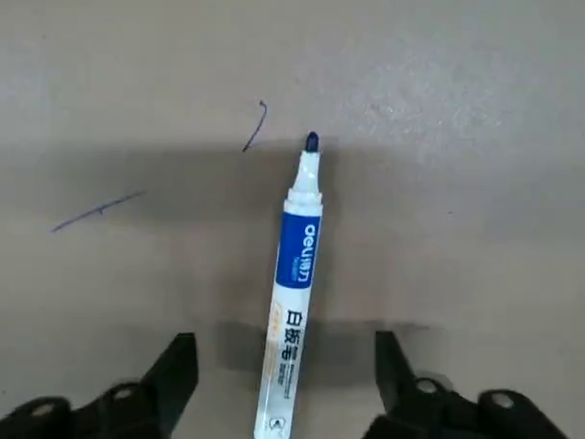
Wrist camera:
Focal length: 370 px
1. to get to the marker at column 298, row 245, which way does the gripper go and how far on each axis
Measure in cm. Use signs: + is right and down and forward.
[0.5, -4.3, -1.3]
